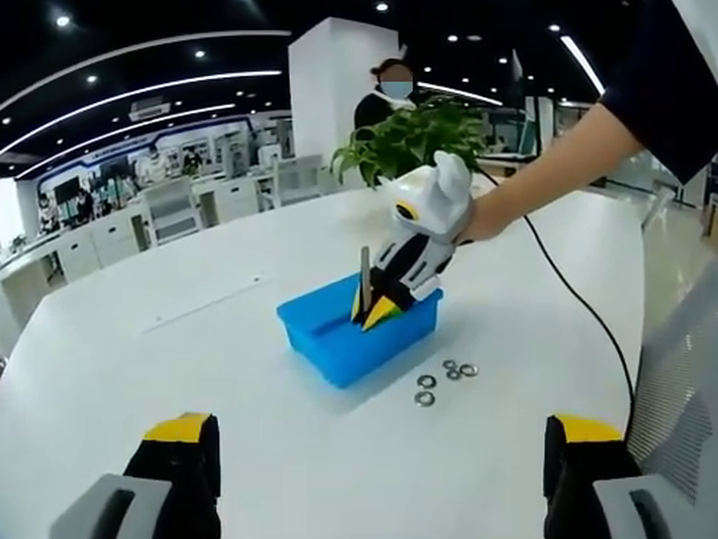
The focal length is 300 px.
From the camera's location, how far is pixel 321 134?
3318mm

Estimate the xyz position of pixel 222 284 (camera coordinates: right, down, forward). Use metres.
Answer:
(-0.263, 0.027, 0.543)

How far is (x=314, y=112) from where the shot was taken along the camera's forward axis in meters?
3.303

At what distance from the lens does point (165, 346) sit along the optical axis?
367mm

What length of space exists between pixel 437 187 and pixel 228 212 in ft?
8.613

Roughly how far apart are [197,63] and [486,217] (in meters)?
5.164

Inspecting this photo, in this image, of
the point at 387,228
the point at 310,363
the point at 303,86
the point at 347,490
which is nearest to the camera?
the point at 347,490

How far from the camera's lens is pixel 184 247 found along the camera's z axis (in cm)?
81.9

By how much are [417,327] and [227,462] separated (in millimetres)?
251

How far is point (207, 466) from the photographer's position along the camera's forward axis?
7.1 centimetres

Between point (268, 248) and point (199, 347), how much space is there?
0.384 metres

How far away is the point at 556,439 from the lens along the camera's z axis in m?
0.074

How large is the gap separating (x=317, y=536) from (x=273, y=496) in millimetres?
49

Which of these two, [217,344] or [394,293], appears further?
[217,344]

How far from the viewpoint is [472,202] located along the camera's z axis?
29.1cm

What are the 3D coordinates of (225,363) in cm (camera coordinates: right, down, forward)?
(-16.5, 11.3, 33.4)

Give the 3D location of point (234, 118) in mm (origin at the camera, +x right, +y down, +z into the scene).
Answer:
(-2502, -2996, 5106)

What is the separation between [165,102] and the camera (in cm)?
433.6

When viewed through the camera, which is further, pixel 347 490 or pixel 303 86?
pixel 303 86

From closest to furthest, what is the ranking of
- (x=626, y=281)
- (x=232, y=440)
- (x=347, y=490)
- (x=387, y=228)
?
1. (x=347, y=490)
2. (x=232, y=440)
3. (x=626, y=281)
4. (x=387, y=228)

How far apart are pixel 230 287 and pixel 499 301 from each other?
46.4 centimetres

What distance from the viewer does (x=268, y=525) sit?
15.4 centimetres

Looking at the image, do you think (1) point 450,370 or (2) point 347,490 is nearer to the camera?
(2) point 347,490
